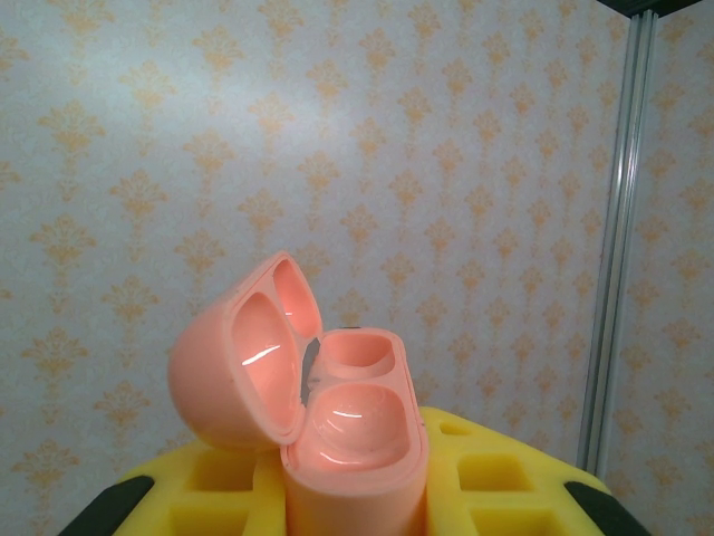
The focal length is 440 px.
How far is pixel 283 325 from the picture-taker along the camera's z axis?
0.284 ft

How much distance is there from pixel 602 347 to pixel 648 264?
0.181 metres

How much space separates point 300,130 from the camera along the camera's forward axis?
57.9cm

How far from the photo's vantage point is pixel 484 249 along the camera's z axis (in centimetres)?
73.6

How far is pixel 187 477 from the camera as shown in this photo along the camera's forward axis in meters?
0.068

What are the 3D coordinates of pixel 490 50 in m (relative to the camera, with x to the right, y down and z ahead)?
(0.226, -0.355, 0.708)

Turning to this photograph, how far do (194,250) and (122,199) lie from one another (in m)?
0.097

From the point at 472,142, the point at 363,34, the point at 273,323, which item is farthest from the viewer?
the point at 472,142

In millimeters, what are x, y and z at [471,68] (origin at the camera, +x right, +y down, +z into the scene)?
(191, -319, 694)

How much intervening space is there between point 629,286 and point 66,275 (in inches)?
36.40

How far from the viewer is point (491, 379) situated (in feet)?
2.514

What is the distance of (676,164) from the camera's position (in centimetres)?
78.1

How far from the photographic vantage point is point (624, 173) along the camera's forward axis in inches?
33.39

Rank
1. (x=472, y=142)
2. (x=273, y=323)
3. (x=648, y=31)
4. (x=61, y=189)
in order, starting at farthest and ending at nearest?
(x=648, y=31) > (x=472, y=142) > (x=61, y=189) > (x=273, y=323)

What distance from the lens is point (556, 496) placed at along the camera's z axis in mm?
61

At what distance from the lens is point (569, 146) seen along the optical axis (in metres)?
0.806

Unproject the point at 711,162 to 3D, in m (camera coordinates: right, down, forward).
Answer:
(0.608, -0.180, 0.736)

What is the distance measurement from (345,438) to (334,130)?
0.572 meters

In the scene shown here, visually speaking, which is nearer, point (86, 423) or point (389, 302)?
point (86, 423)

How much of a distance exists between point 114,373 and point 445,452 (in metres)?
0.528

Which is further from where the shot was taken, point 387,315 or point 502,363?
point 502,363

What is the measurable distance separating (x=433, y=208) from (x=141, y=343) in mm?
450
